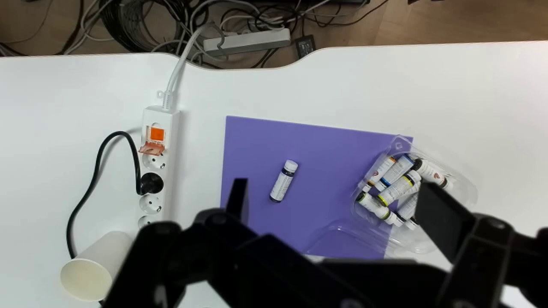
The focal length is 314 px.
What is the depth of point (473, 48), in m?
0.500
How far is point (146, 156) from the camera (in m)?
0.535
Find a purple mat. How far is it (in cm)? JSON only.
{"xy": [261, 141], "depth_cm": 54.7}
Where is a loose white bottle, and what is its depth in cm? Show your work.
Position in the image: (283, 181)
Edges: (274, 201), (293, 161)
Size in pixels = √((293 - 274)² + (201 - 161)²) = 44 px
Physical size ≈ 8.1 cm
Depth = focal length × physical size / size in pixels = 314 × 8.1 / 44 = 57.8 cm
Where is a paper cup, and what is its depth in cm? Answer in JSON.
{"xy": [86, 278], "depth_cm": 51.0}
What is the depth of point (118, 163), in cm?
56.9
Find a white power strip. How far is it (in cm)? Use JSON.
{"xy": [171, 124], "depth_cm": 51.9}
